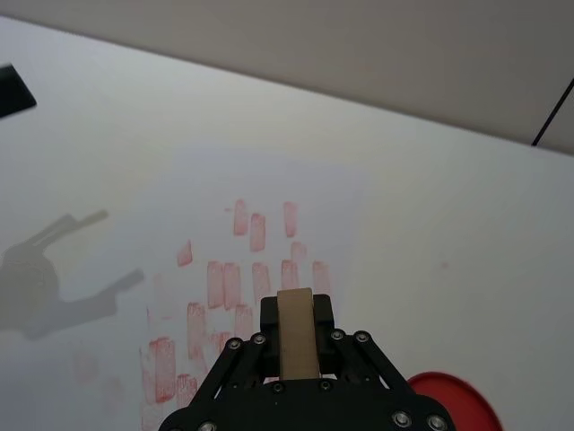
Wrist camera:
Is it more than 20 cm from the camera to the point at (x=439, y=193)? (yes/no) yes
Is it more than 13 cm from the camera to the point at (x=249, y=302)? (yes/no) yes
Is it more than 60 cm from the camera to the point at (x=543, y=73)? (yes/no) no
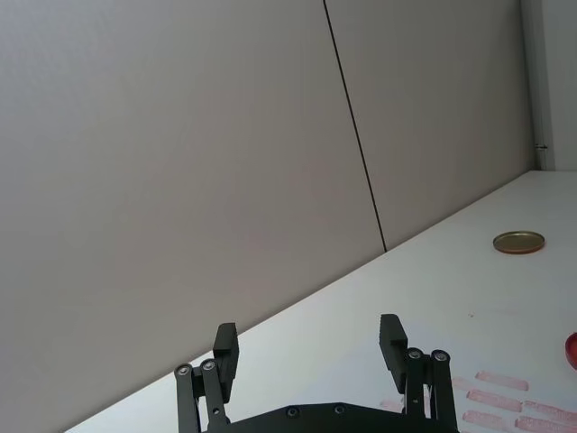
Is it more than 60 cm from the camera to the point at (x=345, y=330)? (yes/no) no
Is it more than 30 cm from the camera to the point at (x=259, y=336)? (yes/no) yes
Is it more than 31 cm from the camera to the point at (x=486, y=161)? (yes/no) yes
